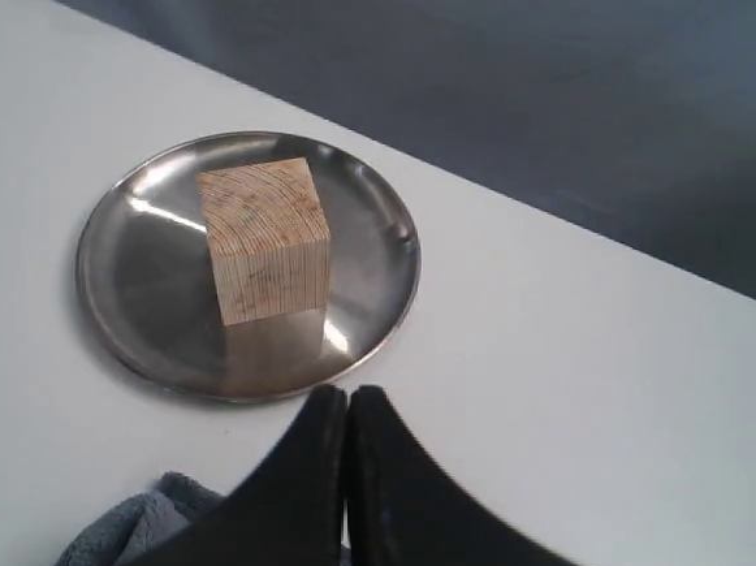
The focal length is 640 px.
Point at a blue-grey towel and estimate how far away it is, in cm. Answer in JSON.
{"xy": [142, 521], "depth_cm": 35.5}
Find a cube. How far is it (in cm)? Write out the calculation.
Position in the image: (264, 217)
Edge pixels: (255, 164), (282, 314)
Size in pixels = √((282 − 255)² + (314 − 164)²) = 152 px
True size ≈ 11.1 cm
Distance = focal length × true size ÷ size in pixels = 640 × 11.1 ÷ 152 = 46.7 cm
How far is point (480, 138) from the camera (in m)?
1.09
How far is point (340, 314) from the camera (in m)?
0.48
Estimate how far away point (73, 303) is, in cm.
48.0
